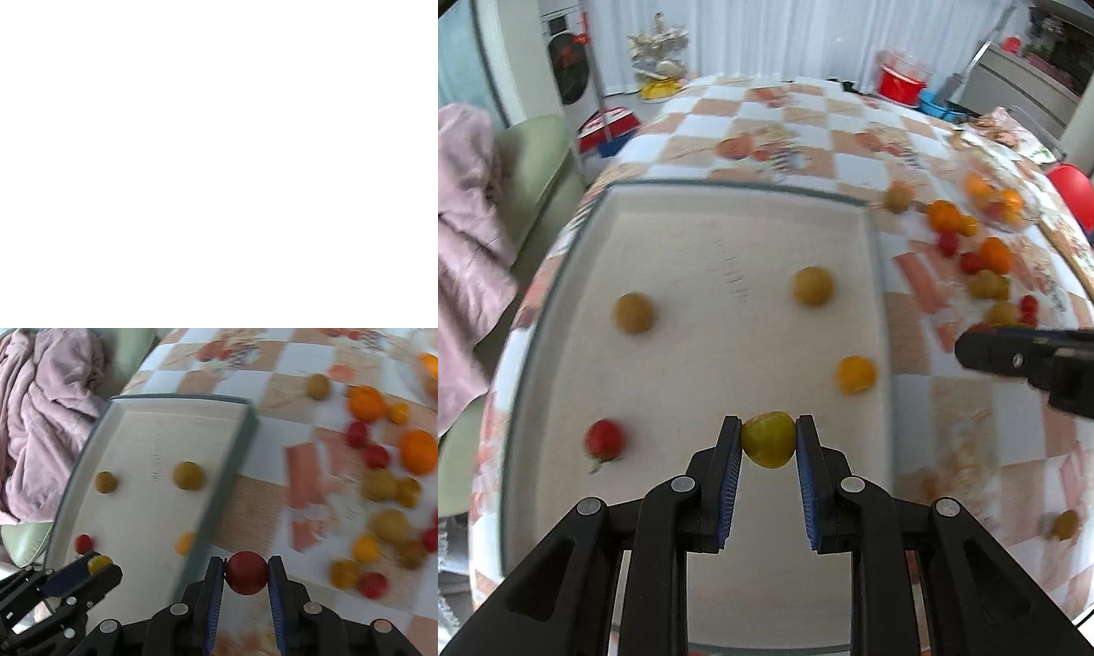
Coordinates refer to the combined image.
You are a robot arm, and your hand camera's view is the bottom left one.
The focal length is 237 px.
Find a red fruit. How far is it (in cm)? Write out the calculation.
Pixel: (247, 572)
Edges: (247, 550), (247, 595)
Apparent size = 595 - 550 = 45 px
Real size: about 2.4 cm
Distance from the camera = focal length * real size / apparent size = 237 * 2.4 / 45 = 12.6 cm
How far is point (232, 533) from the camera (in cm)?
19.6
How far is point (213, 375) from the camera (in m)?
0.266
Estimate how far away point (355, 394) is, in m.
0.172
